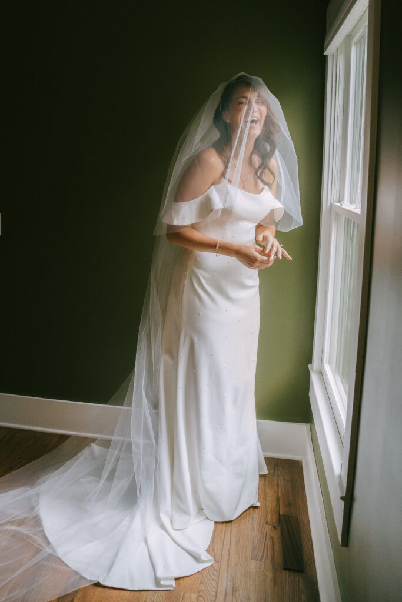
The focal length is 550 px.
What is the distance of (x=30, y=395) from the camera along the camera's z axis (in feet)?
10.0

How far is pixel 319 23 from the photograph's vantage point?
2422 mm

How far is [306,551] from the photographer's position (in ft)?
7.02

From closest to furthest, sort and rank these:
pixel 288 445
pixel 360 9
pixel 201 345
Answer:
pixel 360 9
pixel 201 345
pixel 288 445

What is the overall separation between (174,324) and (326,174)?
3.22 ft

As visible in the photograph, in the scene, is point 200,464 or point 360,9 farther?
point 200,464

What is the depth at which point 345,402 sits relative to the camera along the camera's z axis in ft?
6.91

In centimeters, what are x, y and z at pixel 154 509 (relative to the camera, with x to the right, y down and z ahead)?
(-19, 85, 222)

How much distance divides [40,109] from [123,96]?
435 millimetres

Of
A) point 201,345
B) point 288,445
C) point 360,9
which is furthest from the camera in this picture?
point 288,445

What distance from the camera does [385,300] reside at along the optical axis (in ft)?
3.91

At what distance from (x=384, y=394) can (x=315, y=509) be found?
1.27 meters

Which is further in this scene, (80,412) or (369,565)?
(80,412)

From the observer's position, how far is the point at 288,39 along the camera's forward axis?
2.45 meters

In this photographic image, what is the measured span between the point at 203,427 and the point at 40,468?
869mm

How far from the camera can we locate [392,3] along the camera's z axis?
1196 mm

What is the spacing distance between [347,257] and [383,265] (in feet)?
3.51

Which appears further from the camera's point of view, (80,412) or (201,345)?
(80,412)

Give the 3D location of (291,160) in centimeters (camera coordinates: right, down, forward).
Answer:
(36, -56, 217)

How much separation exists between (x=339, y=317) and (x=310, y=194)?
610 millimetres

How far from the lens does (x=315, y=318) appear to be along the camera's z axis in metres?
2.66

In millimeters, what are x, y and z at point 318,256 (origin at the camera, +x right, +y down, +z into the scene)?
(564, -216, 2619)

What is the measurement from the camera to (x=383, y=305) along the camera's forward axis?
3.99 feet
